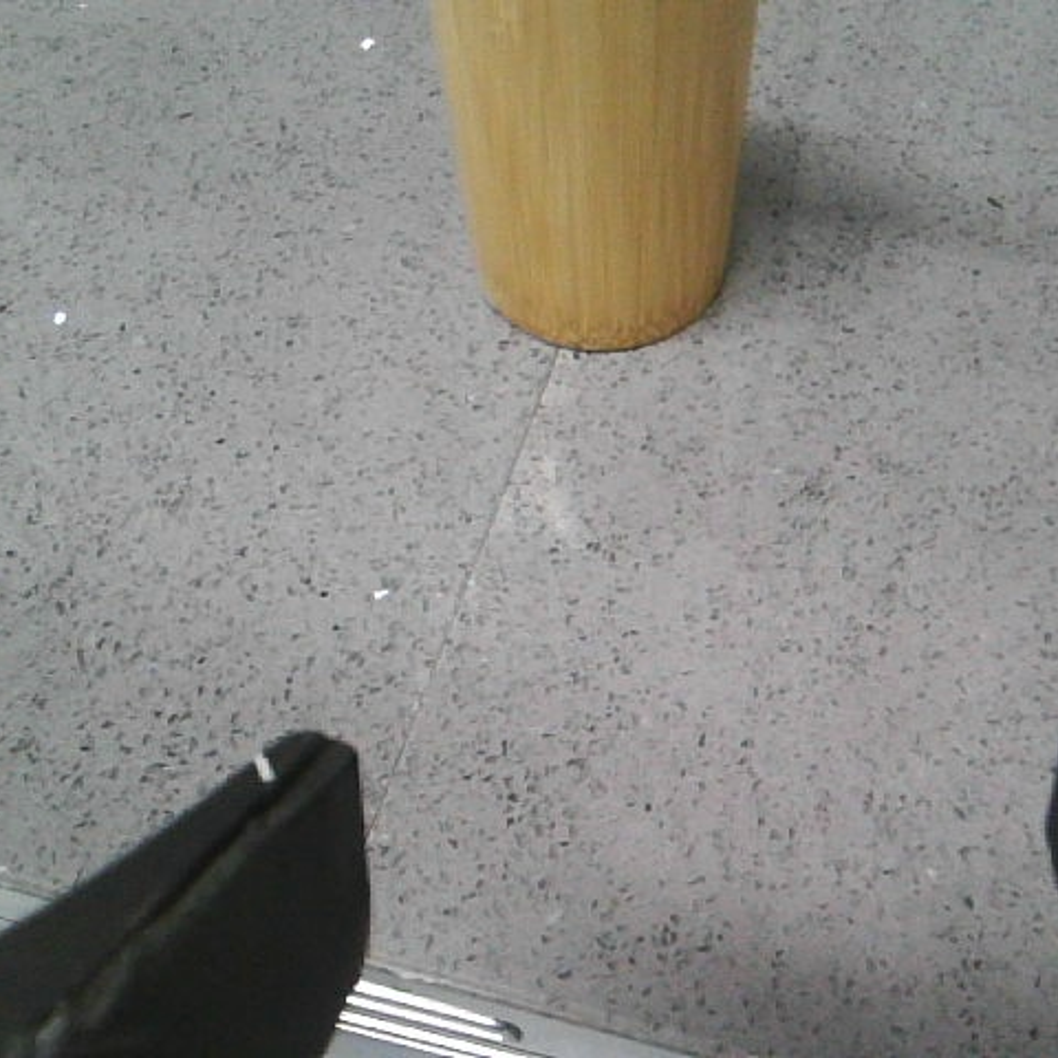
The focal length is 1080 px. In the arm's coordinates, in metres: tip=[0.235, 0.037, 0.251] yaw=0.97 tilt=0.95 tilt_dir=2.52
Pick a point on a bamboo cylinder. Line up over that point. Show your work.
Bamboo cylinder: pixel (596, 109)
Spot straight below the gripper: (697, 1019)
Gap right in the image ≈ -0.020 m
Gap up in the image ≈ 0.180 m
Image right, in the arm's axes = (cos(yaw), sin(yaw)) = (cos(0.97), sin(0.97)) = (0.565, 0.825)
Image up, in the arm's axes = (-sin(yaw), cos(yaw)) = (-0.825, 0.565)
Move = gap right · image right + gap up · image up = -0.020 · (0.565, 0.825) + 0.180 · (-0.825, 0.565) = (-0.160, 0.085) m
Target = tip + move = (0.235, 0.037) + (-0.160, 0.085) = (0.075, 0.122) m
Length of the move = √((-0.160)² + 0.085²) = 0.181 m
Lined up already (within 0.02 m)? 0.181 ≥ 0.02, so no
